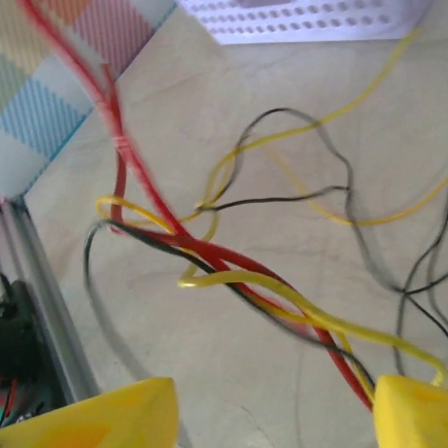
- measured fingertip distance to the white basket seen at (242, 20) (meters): 0.383
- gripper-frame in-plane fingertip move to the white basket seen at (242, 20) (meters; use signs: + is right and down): [-0.028, -0.096]
